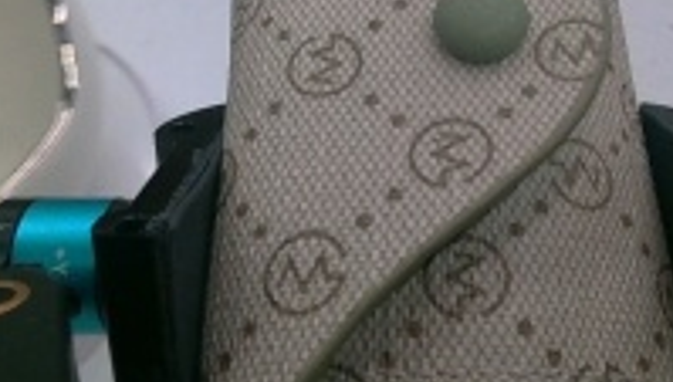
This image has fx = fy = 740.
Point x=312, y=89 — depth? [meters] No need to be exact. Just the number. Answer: 0.08
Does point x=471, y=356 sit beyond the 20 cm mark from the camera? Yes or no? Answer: No.
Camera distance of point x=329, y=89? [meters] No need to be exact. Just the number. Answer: 0.08
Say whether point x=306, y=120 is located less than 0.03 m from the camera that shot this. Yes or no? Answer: No.
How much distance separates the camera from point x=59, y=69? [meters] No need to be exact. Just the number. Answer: 0.19
